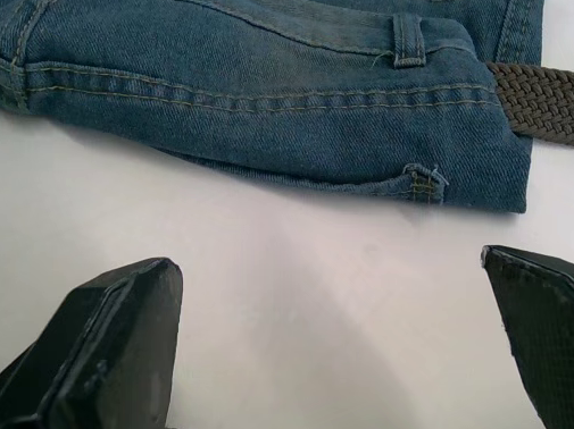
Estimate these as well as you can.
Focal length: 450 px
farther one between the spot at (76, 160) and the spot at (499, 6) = The spot at (499, 6).
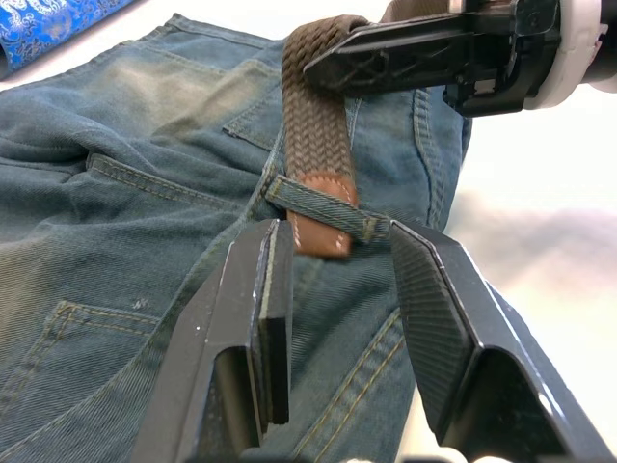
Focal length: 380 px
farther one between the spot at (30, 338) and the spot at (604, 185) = The spot at (604, 185).
